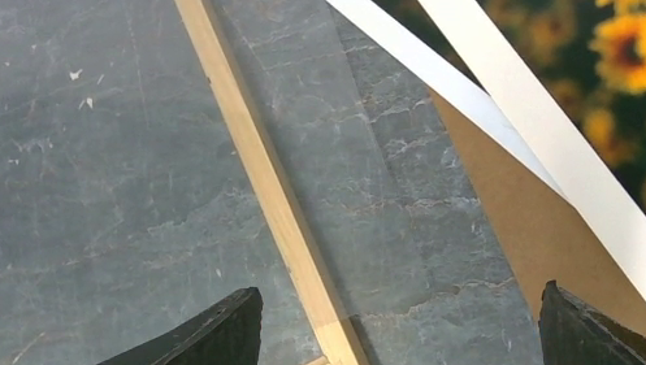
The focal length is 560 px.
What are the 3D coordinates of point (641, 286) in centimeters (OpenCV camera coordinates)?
(15.4, 5.0, 25.0)

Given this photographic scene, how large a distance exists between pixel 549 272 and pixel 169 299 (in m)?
0.231

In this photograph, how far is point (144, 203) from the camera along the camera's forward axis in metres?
0.385

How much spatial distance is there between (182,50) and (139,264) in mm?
142

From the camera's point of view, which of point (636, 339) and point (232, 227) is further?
point (232, 227)

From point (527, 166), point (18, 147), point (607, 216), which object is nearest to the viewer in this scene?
point (607, 216)

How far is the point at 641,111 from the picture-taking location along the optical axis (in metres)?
0.267

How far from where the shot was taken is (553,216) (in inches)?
10.88

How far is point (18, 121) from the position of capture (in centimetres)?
44.2

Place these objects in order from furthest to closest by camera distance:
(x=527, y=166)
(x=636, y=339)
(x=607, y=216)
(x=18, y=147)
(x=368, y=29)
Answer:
(x=18, y=147), (x=368, y=29), (x=527, y=166), (x=607, y=216), (x=636, y=339)

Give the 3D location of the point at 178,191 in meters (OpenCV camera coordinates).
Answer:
(-0.090, 0.007, 0.376)

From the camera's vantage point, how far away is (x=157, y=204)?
0.380 meters

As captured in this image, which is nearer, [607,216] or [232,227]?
[607,216]

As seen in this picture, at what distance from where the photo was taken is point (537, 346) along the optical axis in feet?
0.884

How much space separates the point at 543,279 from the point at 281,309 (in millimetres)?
151

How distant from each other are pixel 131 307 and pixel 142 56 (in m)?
0.167

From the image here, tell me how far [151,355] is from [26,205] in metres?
0.370

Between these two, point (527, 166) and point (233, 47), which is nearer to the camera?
point (527, 166)

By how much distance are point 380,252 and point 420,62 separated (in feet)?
0.361

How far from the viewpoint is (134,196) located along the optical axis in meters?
0.389

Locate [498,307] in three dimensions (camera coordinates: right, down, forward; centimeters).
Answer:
(9.2, 6.5, 28.1)

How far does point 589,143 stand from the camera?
0.275 m

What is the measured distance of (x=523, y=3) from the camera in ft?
0.995
